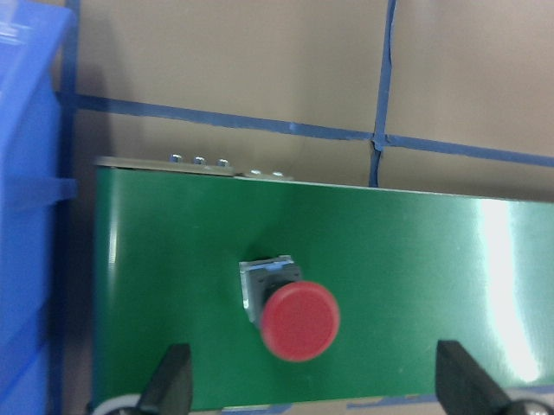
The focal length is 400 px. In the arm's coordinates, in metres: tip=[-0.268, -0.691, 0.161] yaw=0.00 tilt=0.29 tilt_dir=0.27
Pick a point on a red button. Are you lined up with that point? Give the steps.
Red button: pixel (300, 317)
Where the gripper would land: (279, 318)
Offset right in the image ≈ 0.012 m
Offset up in the image ≈ -0.001 m
Image right, in the arm's axes = (cos(yaw), sin(yaw)) = (cos(0.00), sin(0.00)) = (1.000, 0.000)
Image up, in the arm's axes = (-sin(yaw), cos(yaw)) = (0.000, 1.000)
Move = offset right × image right + offset up × image up = 0.012 × (1.000, 0.000) + (-0.001) × (0.000, 1.000) = (0.012, -0.001) m
Goal = tip + move = (-0.268, -0.691) + (0.012, -0.001) = (-0.256, -0.692) m
Distance to move = √(0.012² + (-0.001)²) = 0.012 m
Lined up (within 0.02 m)? 0.012 < 0.02, so yes
